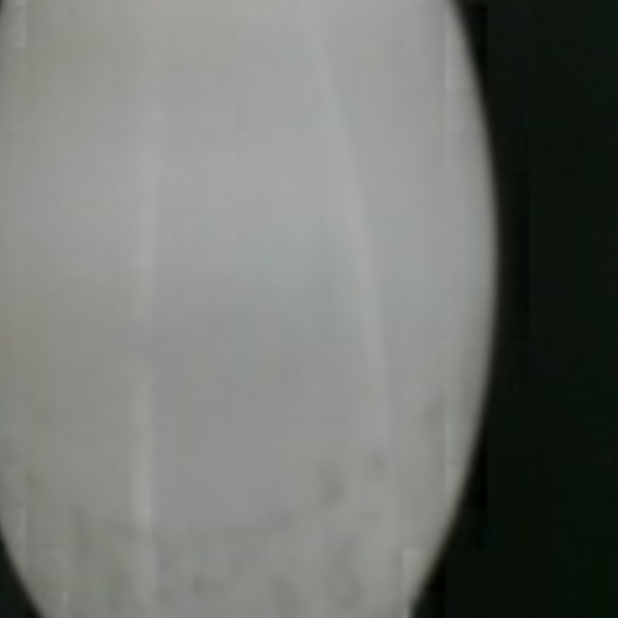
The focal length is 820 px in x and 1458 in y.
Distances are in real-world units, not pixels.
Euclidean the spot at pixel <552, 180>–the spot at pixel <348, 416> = 7.0 centimetres
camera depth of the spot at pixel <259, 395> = 8.0 centimetres
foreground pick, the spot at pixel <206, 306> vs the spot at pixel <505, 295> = the spot at pixel <206, 306>
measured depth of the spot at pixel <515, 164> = 13.7 centimetres
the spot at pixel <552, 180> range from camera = 13.9 centimetres
